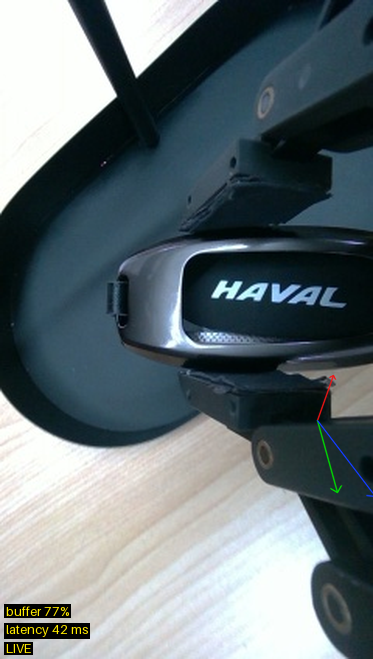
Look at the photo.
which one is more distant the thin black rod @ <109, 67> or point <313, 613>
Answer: point <313, 613>
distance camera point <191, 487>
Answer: 186 mm
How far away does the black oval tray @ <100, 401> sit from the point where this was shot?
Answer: 197 mm
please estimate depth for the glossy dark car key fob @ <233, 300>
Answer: 83 mm
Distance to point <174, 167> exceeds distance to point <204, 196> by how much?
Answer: 115 mm
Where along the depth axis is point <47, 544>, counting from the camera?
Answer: 201 mm
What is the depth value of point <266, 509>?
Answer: 178 mm
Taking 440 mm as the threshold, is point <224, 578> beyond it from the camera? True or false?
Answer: false
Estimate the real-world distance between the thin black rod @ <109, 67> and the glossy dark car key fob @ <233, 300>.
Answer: 129 mm
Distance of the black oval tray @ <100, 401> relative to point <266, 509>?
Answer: 109 mm
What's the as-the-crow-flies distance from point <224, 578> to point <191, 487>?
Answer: 51 mm
